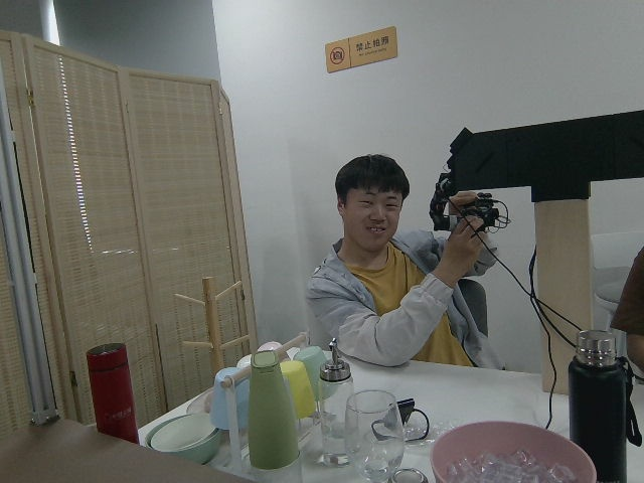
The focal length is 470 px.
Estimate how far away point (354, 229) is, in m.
1.281
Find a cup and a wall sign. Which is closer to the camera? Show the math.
Cup: pixel (294, 369), depth ≈ 80.6 cm
Wall sign: pixel (376, 45), depth ≈ 236.0 cm
Depths: 80.6 < 236.0
Closer: cup
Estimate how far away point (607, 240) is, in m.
1.921
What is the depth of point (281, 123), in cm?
267.9
